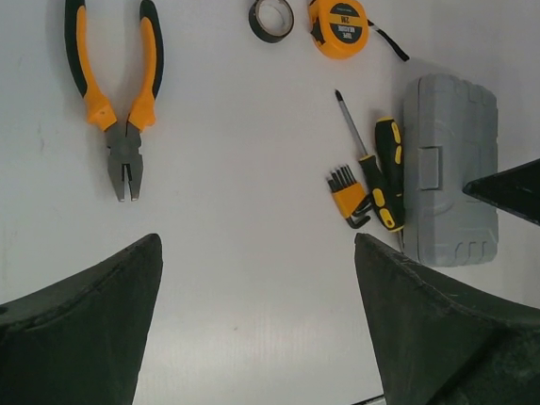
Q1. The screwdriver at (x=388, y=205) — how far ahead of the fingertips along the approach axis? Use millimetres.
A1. 153 mm

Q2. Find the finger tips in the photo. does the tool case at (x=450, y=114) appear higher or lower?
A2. Higher

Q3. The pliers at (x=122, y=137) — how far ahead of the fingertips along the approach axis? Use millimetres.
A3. 135 mm

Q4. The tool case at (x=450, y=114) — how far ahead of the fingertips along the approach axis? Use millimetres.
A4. 227 mm

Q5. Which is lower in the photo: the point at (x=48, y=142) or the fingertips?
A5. The fingertips

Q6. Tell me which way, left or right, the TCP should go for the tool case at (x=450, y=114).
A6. Right

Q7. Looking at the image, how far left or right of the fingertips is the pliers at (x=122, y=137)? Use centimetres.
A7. Left by 10 cm

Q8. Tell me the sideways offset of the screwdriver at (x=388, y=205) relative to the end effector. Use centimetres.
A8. Right by 13 cm

